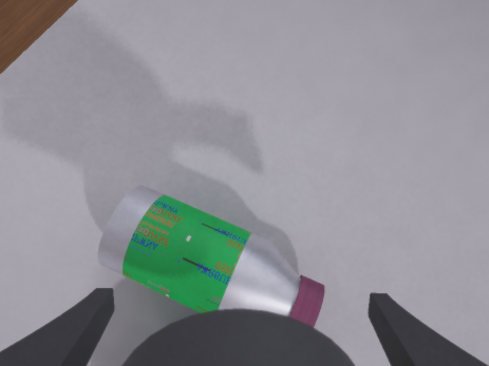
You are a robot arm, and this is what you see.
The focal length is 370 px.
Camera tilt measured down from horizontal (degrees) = 79°
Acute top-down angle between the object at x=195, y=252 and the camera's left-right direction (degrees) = 23°
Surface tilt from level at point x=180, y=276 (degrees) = 25°
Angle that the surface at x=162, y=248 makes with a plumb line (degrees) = 87°
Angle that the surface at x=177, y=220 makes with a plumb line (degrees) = 55°
